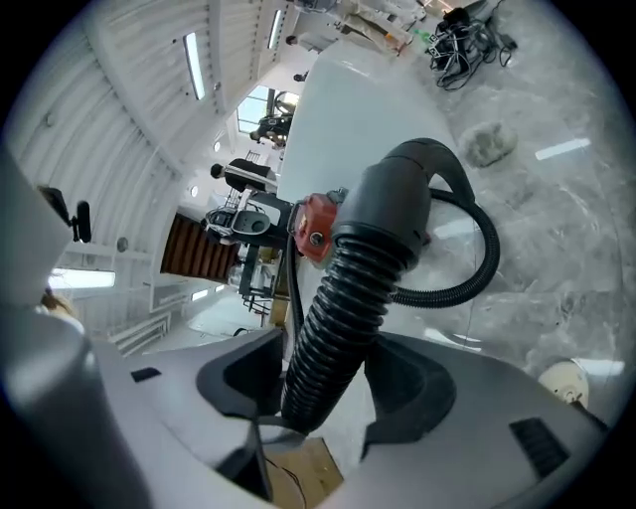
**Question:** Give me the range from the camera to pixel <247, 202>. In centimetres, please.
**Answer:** 292.6 cm

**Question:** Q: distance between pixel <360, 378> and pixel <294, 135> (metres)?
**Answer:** 1.072 m

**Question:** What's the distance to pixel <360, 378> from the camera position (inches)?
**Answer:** 24.3 in

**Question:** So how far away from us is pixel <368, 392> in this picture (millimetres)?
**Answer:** 535 mm

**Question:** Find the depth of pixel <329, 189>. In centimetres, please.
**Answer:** 69.6 cm

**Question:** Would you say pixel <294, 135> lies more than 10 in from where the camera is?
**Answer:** yes

